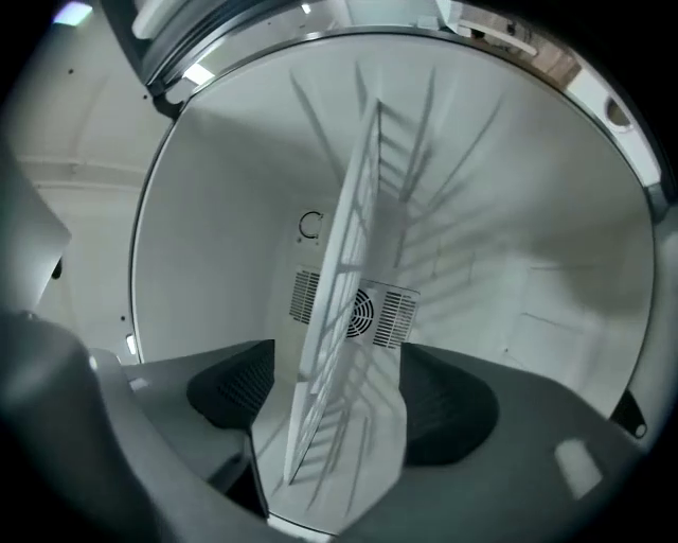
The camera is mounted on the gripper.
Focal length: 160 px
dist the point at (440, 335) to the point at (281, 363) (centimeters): 27.5
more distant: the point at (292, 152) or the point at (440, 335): point at (440, 335)
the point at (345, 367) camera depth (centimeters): 23.4
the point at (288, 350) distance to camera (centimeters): 25.8
